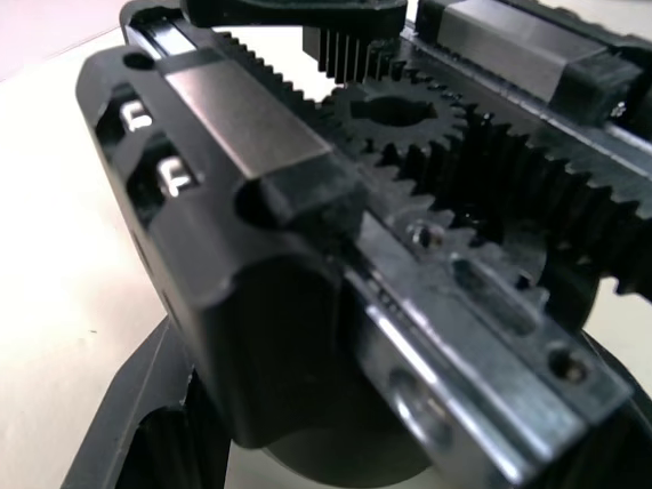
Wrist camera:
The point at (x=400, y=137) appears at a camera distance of 6.2 cm.
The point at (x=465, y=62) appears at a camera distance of 7.0 cm.
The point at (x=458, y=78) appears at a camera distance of 6.8 cm.
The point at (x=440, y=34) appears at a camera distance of 7.2 cm.
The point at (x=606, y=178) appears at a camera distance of 5.7 cm.
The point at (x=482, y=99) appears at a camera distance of 6.5 cm.
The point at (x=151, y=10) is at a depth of 7.7 cm.
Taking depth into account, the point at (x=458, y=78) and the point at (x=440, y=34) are 0.9 cm apart.
